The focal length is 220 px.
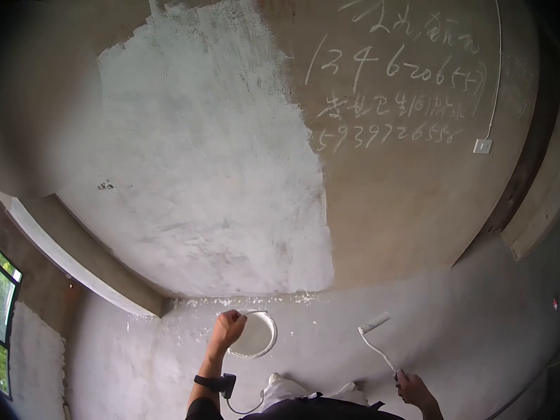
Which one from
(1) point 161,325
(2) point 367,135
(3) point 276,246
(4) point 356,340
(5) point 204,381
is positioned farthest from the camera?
(1) point 161,325

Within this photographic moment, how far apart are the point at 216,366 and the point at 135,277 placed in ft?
4.889

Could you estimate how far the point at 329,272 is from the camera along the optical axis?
137.1 centimetres

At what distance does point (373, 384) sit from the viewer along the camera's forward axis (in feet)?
3.235

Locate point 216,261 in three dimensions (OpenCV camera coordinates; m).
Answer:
(-0.384, 0.306, 1.240)

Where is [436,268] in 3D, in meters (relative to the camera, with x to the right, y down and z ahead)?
(1.318, 0.470, 1.417)

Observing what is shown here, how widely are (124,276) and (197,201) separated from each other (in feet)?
3.796

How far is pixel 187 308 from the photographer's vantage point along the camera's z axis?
67.17 inches

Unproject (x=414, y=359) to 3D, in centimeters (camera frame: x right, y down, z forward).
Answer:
(94.7, 103.3, 101.0)

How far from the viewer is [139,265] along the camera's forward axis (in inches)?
53.34

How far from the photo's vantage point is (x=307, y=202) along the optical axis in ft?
2.930

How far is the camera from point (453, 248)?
4.233 ft

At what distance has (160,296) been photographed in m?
1.641

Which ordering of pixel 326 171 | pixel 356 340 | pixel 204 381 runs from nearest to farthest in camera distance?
pixel 204 381 < pixel 326 171 < pixel 356 340

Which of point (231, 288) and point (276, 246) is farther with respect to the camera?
point (231, 288)

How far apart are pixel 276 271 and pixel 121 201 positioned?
1.000 meters

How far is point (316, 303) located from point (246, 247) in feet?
2.764

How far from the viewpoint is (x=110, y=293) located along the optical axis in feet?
4.134

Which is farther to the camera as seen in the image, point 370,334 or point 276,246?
point 370,334

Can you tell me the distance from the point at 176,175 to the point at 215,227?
0.343 metres

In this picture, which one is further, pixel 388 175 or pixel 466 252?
pixel 466 252

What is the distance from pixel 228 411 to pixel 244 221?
774 mm

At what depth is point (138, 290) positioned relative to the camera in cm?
145.3
